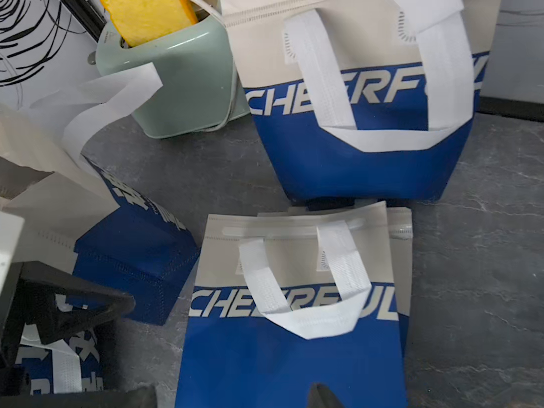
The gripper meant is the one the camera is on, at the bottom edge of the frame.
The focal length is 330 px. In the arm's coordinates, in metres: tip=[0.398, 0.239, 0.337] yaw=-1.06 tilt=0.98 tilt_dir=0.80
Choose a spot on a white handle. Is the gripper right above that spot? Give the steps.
White handle: pixel (318, 321)
Where the gripper would land: (349, 390)
Gap right in the image ≈ -0.003 m
Gap up in the image ≈ 0.046 m
Image right, in the arm's axes = (cos(yaw), sin(yaw)) = (cos(-1.06), sin(-1.06)) = (0.489, -0.872)
Image up, in the arm's axes = (-sin(yaw), cos(yaw)) = (0.872, 0.489)
Move = gap right · image right + gap up · image up = -0.003 · (0.489, -0.872) + 0.046 · (0.872, 0.489) = (0.039, 0.025) m
Goal = tip + move = (0.398, 0.239) + (0.039, 0.025) = (0.437, 0.264) m
Length of the move = √(0.039² + 0.025²) = 0.046 m
Lined up (within 0.02 m)? 0.046 ≥ 0.02, so no
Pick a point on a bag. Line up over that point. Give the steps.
Bag: pixel (342, 14)
Where the gripper would land: (349, 390)
Gap right in the image ≈ 0.051 m, ignoring height (the point only appears left of the landing spot because of the viewpoint)
Gap up in the image ≈ 0.217 m
Image right, in the arm's axes = (cos(yaw), sin(yaw)) = (cos(-1.06), sin(-1.06)) = (0.489, -0.872)
Image up, in the arm's axes = (-sin(yaw), cos(yaw)) = (0.872, 0.489)
Move = gap right · image right + gap up · image up = 0.051 · (0.489, -0.872) + 0.217 · (0.872, 0.489) = (0.214, 0.062) m
Goal = tip + move = (0.398, 0.239) + (0.214, 0.062) = (0.612, 0.301) m
Length of the move = √(0.214² + 0.062²) = 0.223 m
Lined up to begin with (within 0.02 m)? 0.223 ≥ 0.02, so no
